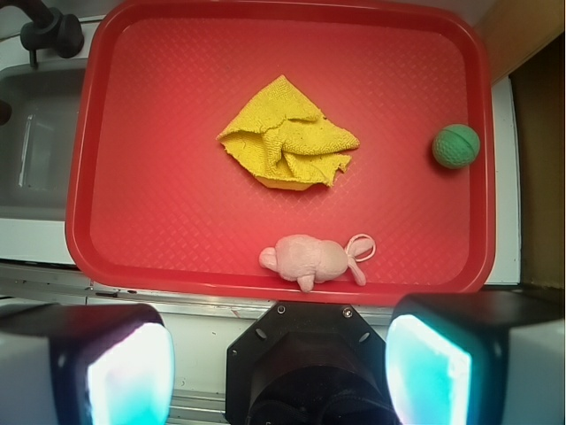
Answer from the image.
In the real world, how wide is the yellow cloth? 12 cm.
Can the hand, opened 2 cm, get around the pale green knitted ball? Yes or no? No.
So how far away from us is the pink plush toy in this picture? 25 cm.
